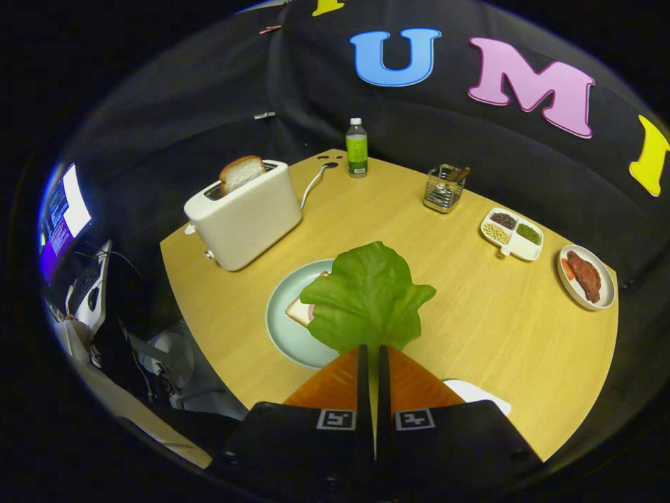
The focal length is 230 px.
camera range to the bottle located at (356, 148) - 58.8 cm
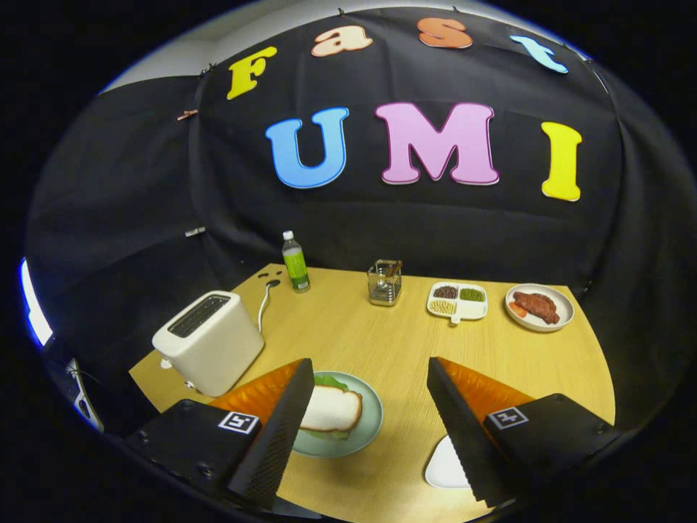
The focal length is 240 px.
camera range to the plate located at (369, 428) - 26.5 cm
